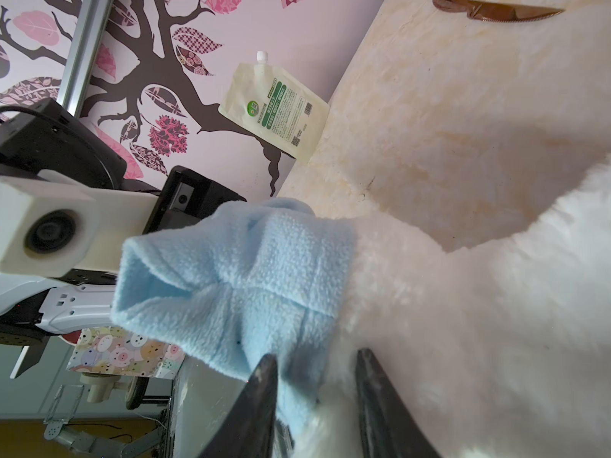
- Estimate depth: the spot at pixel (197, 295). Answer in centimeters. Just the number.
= 10.3
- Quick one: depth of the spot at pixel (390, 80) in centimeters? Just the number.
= 42.2
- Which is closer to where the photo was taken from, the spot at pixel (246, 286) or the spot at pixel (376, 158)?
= spot at pixel (246, 286)
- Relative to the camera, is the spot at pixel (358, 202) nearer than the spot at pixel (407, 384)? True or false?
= false
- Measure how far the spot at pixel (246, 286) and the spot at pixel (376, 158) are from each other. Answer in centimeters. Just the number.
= 33.6
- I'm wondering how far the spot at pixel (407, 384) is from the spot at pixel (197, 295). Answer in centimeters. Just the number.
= 8.6
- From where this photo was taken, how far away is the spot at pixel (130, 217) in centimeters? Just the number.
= 16.1
